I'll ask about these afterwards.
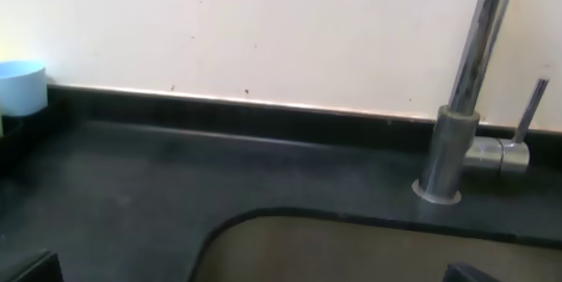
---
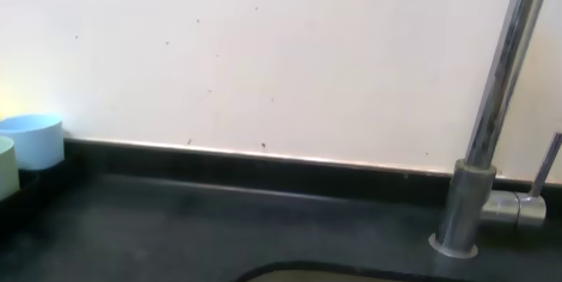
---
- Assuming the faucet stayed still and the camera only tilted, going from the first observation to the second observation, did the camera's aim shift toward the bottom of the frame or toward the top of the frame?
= toward the top of the frame
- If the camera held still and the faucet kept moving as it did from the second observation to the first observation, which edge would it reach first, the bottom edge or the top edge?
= the top edge
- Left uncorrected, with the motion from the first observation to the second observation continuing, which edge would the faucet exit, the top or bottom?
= bottom
